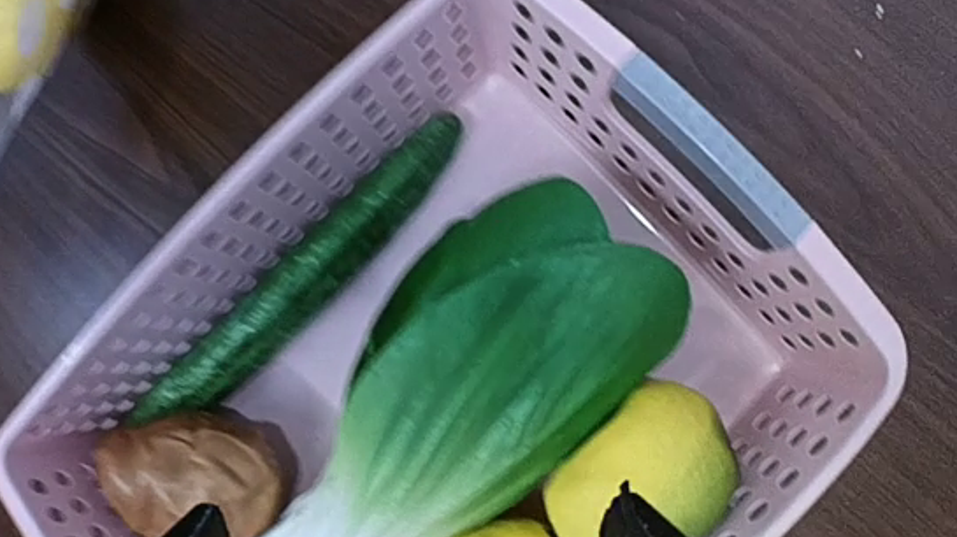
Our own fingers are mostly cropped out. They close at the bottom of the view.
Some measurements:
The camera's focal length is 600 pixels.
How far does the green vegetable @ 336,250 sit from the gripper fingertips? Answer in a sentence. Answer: The distance from the fingertips to the green vegetable @ 336,250 is 15.3 cm.
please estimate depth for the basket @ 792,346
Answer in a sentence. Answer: From the lens, the basket is about 20.2 cm away.
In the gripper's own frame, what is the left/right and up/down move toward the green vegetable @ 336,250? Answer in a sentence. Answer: Aligning the claw with the green vegetable @ 336,250 in the gripper's frame takes 3.0 cm left and 2.0 cm down.
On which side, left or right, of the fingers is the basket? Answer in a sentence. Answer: The basket is positioned to the gripper's right.
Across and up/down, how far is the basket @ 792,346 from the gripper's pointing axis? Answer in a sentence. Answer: The alignment correction needed for the basket @ 792,346 in the gripper frame is 15.4 cm right and 4.2 cm down.
